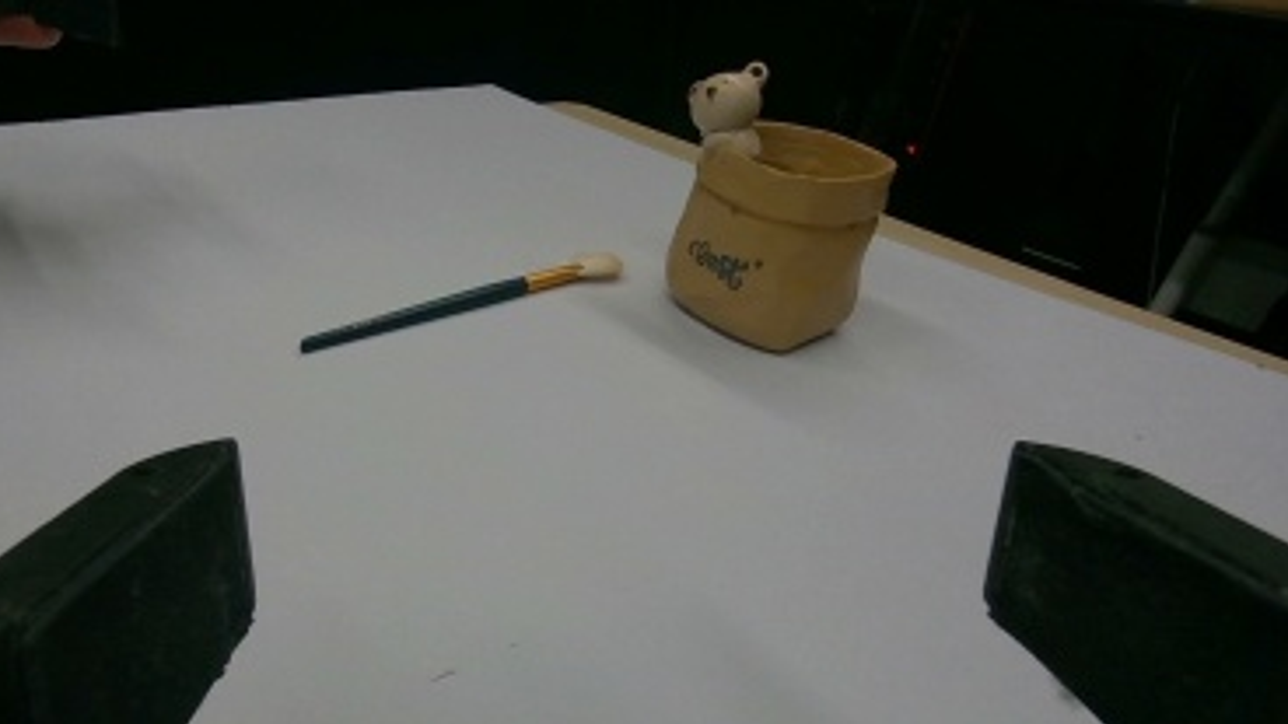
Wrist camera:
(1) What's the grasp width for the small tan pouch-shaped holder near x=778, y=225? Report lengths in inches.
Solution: 3.0 in
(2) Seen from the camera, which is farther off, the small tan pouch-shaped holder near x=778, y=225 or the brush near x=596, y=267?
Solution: The brush
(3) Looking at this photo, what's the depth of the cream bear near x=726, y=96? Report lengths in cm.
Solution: 29.8 cm
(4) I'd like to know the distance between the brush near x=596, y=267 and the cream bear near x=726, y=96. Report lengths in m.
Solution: 0.102 m
